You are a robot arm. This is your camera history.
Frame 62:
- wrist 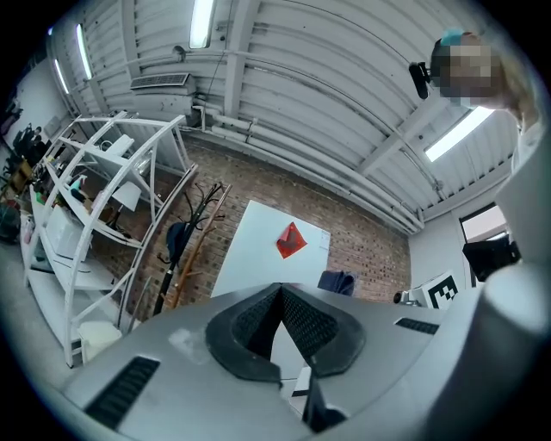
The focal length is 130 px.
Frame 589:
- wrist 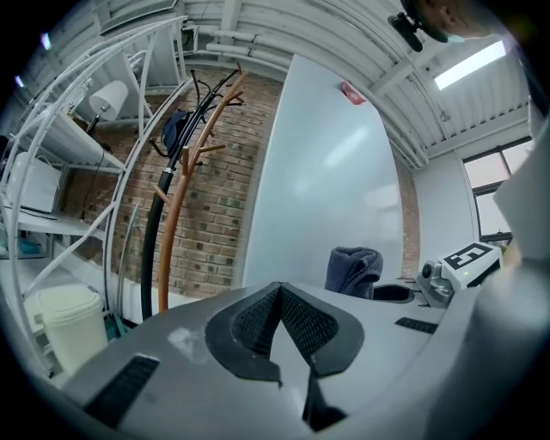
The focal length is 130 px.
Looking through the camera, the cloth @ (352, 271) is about 0.12 m away.
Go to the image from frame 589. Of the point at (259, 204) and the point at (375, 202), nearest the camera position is the point at (259, 204).
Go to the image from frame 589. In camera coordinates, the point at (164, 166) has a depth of 0.65 m.
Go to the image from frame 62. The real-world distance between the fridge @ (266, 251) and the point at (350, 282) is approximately 0.47 m.
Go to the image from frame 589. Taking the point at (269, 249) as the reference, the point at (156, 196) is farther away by 0.23 m.
